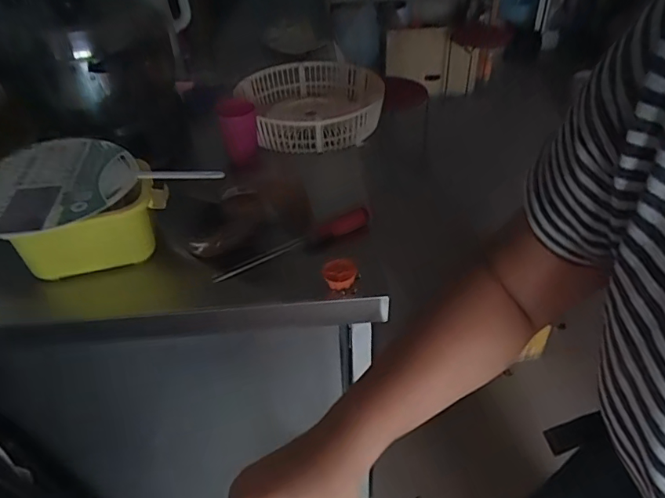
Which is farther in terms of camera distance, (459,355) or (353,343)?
(353,343)

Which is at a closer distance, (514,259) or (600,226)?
(600,226)

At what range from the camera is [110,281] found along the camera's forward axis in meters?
0.679

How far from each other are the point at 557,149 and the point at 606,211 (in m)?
0.058

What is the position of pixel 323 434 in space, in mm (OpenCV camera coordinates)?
(-6, 124, 331)

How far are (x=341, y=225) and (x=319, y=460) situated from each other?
0.435 m

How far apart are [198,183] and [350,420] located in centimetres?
46.2

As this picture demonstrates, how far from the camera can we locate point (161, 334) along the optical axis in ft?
2.134

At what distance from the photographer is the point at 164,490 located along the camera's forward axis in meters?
0.974

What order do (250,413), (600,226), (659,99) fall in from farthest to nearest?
(250,413), (600,226), (659,99)

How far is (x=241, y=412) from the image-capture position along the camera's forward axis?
0.976m

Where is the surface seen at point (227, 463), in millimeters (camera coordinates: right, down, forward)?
(-217, 445, 1026)

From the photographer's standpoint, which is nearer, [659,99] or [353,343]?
[659,99]

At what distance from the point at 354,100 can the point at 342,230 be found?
17.98 inches

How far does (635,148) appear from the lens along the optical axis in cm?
24.9

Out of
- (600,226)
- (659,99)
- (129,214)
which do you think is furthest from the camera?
(129,214)

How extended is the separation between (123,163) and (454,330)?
522mm

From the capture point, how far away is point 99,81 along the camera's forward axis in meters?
0.715

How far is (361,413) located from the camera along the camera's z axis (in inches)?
13.13

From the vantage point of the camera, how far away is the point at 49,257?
0.614m

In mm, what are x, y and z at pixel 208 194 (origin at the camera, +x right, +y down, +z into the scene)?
(-180, -79, 717)

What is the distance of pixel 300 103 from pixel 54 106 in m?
0.454

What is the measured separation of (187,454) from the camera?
37.85 inches
